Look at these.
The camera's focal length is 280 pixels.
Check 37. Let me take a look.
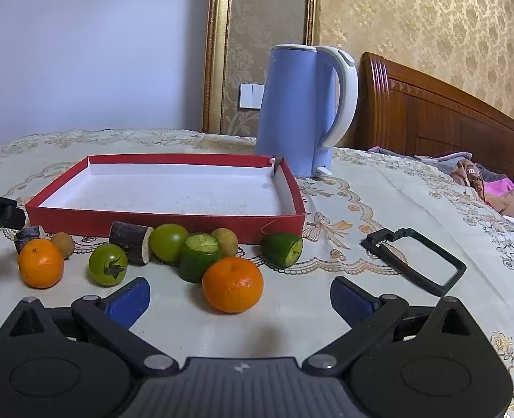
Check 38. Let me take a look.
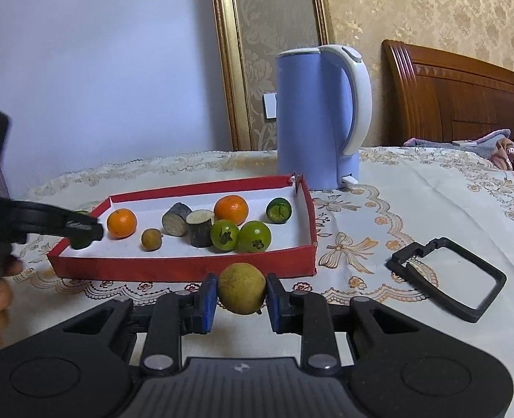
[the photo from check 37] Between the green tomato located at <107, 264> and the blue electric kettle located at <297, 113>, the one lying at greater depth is the blue electric kettle.
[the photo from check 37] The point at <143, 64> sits 903 mm from the camera.
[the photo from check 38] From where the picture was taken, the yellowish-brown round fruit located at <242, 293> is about 123 mm away.
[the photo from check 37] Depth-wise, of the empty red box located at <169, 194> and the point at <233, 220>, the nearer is the point at <233, 220>.
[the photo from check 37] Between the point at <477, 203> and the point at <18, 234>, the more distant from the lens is the point at <477, 203>.
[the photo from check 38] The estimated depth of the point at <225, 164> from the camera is 641 mm.
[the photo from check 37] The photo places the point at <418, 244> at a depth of 311 mm.
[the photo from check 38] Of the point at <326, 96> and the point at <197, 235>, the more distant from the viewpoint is the point at <326, 96>.
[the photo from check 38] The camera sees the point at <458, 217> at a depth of 316 mm.
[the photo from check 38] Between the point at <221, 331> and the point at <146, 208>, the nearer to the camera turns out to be the point at <221, 331>.
